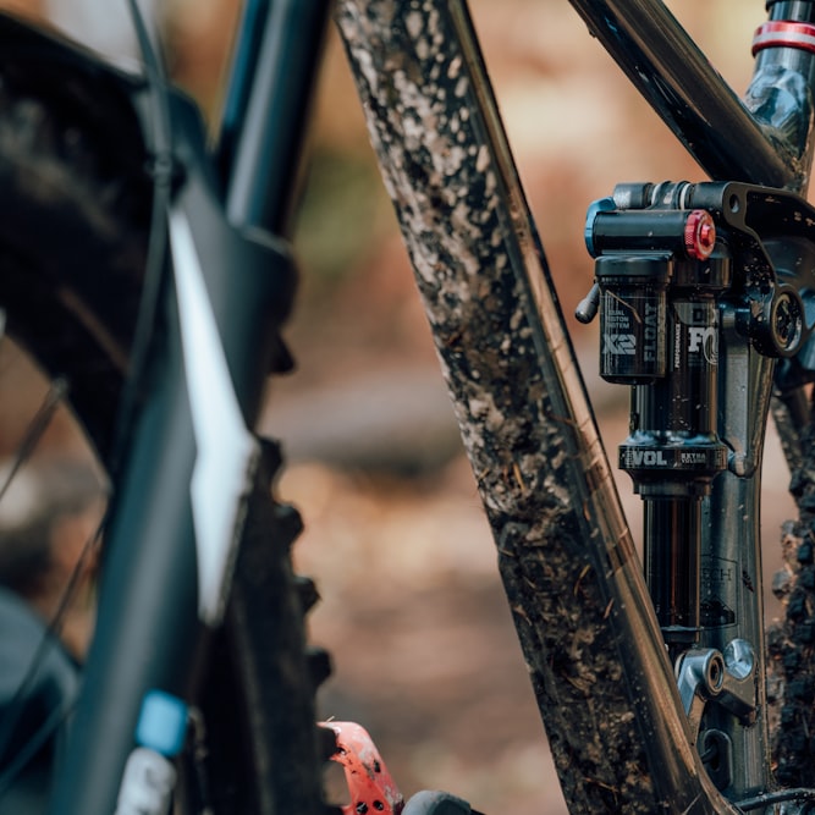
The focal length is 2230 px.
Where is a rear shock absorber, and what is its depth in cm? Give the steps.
Position in the image: (664, 379)
Edge pixels: (645, 185), (682, 650)
Apparent span = √((682 - 645)² + (650 - 185)²) = 466 px
True span ≈ 19.2 cm
Depth = focal length × true span / apparent span = 2230 × 19.2 / 466 = 91.9 cm
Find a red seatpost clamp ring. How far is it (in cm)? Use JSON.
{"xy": [799, 40], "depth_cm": 102.6}
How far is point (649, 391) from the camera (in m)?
0.921
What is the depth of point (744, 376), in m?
0.932
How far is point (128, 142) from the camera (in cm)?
69.1
